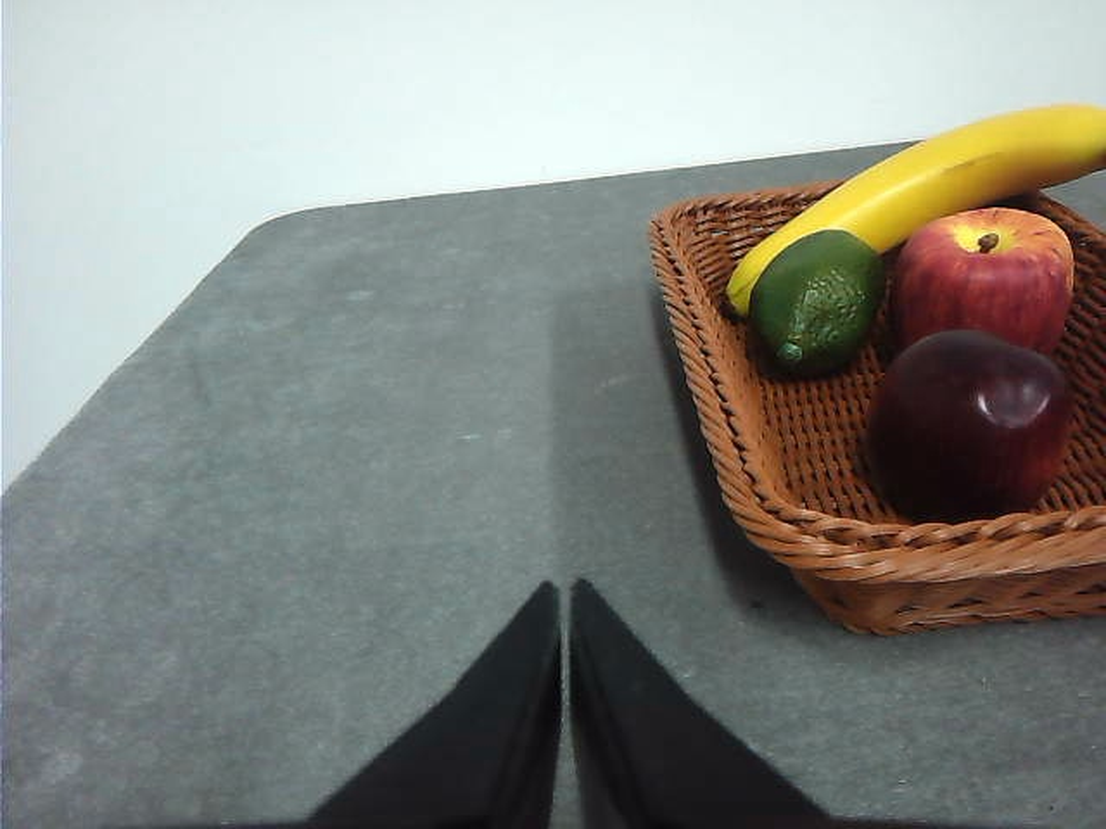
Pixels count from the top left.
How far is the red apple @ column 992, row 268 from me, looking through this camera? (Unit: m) Around 0.305 m.
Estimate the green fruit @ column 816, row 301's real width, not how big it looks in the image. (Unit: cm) Best guess: 5.1 cm.
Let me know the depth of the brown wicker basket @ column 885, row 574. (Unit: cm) It's 20.1 cm away.
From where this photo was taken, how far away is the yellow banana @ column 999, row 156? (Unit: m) The yellow banana @ column 999, row 156 sits about 0.366 m away.
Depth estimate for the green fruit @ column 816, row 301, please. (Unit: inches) Close to 13.3 in.
